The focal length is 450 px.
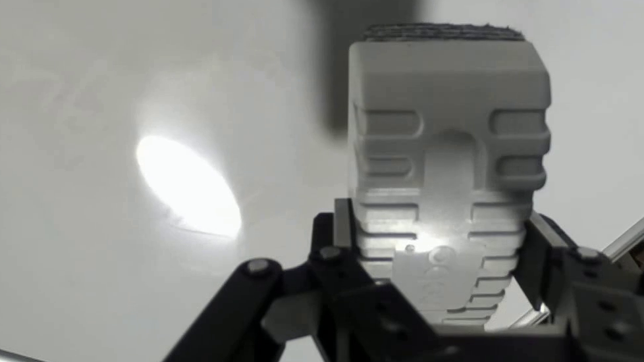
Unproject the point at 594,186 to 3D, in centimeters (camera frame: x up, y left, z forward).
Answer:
(-0.4, -22.1, 35.5)

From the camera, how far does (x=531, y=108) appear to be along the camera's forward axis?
126mm

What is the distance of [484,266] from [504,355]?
0.212ft

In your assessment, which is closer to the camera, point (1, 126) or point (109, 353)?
point (1, 126)

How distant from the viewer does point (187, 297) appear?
1.041 ft

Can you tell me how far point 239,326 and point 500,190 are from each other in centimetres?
8.6

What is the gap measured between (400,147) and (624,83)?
259mm

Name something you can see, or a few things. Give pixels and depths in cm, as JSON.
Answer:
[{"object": "board eraser", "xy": [451, 93], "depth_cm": 12.4}]

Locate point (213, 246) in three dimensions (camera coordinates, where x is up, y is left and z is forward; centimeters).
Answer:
(-4.2, 7.0, 29.6)

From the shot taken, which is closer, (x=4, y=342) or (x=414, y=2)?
(x=414, y=2)

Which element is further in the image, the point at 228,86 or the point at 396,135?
the point at 228,86

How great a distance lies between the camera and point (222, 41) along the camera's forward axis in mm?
227

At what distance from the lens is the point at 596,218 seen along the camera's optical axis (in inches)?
14.90

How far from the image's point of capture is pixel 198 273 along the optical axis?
0.307 metres

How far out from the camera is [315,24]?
232 millimetres

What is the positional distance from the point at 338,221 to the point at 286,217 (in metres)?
0.150

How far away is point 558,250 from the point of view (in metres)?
0.130

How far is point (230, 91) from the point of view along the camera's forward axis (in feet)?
0.793
